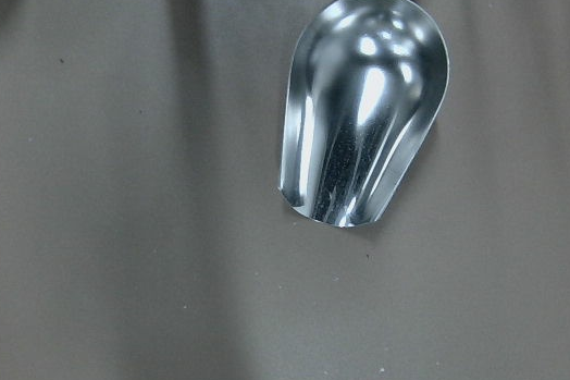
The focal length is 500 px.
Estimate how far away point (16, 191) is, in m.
0.347
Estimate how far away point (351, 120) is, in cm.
32.3
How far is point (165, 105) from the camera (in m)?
0.348
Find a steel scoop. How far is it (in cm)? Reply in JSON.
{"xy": [362, 125], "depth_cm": 32.3}
